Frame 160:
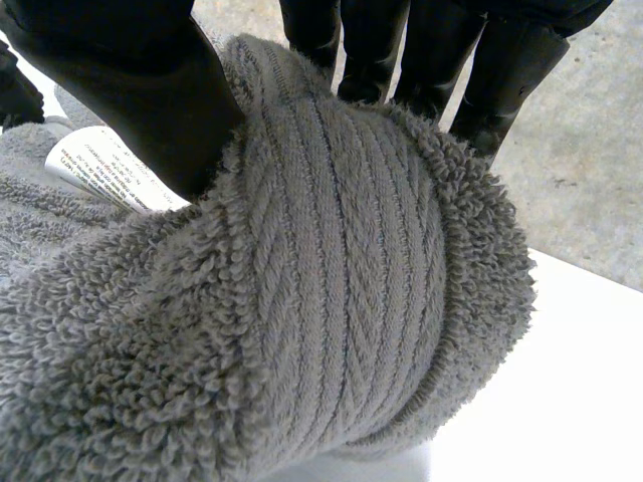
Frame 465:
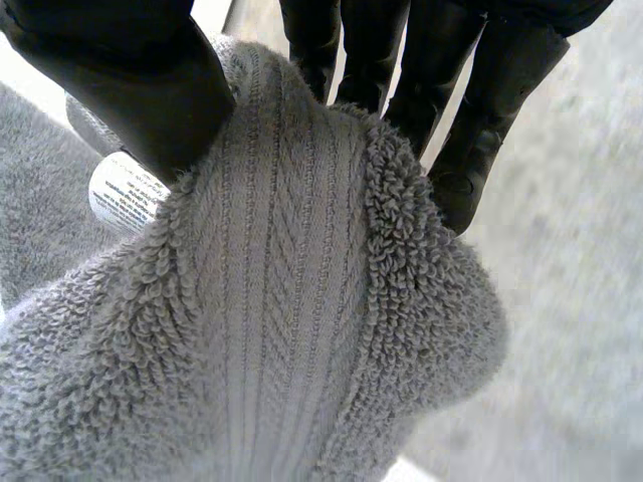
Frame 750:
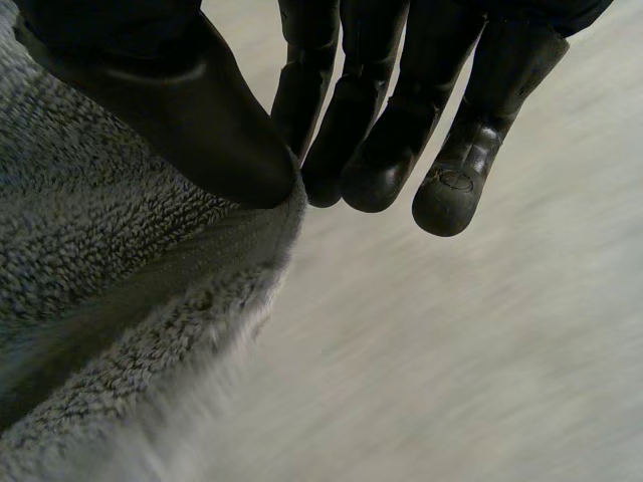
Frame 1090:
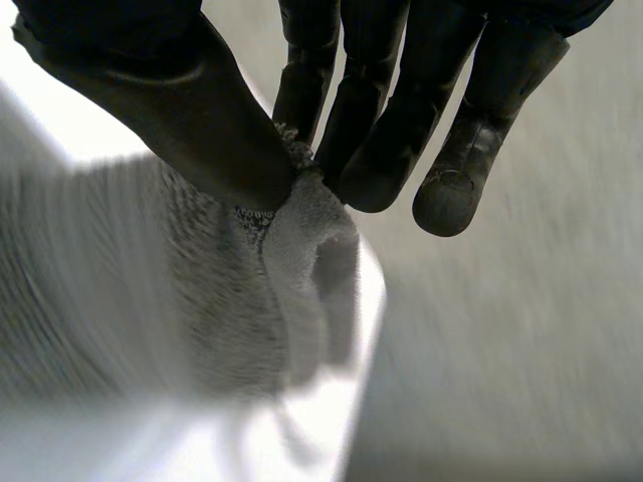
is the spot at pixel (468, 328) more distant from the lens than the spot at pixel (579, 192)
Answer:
yes
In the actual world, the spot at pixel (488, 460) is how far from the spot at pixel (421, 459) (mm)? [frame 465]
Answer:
96
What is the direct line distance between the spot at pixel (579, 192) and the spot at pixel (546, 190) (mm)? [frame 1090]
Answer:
39
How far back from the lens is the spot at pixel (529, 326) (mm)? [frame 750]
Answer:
525
